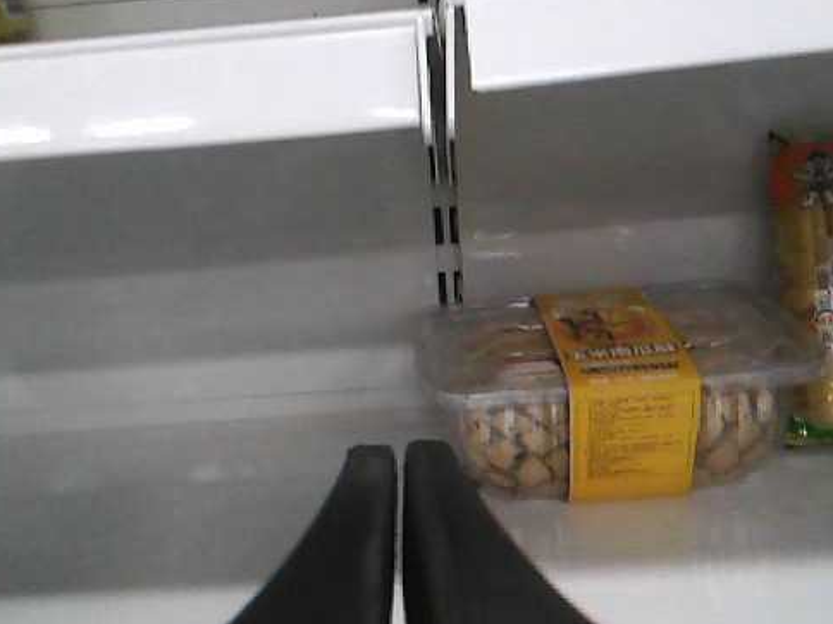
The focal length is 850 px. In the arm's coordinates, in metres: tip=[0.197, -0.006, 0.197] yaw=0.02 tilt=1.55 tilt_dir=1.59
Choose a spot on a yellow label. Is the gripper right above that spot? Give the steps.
Yellow label: pixel (632, 380)
Going straight down, the gripper lands: below the image
Offset right in the image ≈ 0.127 m
Offset up in the image ≈ 0.324 m
Image right, in the arm's axes = (cos(yaw), sin(yaw)) = (cos(0.02), sin(0.02)) = (1.000, 0.020)
Image up, in the arm's axes = (-sin(yaw), cos(yaw)) = (-0.020, 1.000)
Move = offset right × image right + offset up × image up = 0.127 × (1.000, 0.020) + 0.324 × (-0.020, 1.000) = (0.121, 0.327) m
Goal = tip + move = (0.197, -0.006) + (0.121, 0.327) = (0.318, 0.321) m
Distance to move = √(0.121² + 0.327²) = 0.349 m
Lined up (within 0.02 m)? 0.349 ≥ 0.02, so no
